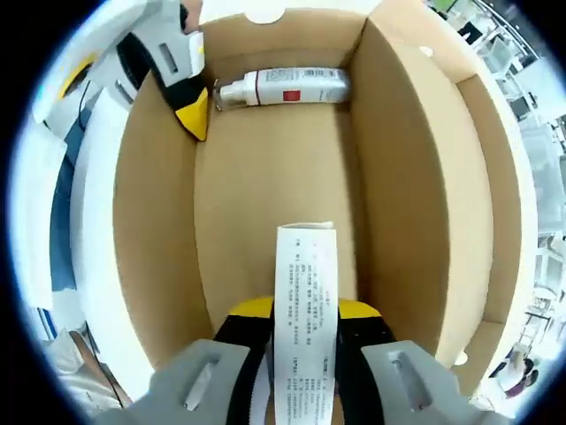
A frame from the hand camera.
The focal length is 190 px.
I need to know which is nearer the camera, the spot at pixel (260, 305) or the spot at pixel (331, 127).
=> The spot at pixel (260, 305)
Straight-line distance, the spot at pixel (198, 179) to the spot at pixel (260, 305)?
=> ~0.108 meters
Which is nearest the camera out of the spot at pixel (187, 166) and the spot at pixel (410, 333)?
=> The spot at pixel (410, 333)
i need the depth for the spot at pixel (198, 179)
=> ~0.136 meters
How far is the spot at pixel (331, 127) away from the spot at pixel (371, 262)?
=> ~0.112 meters
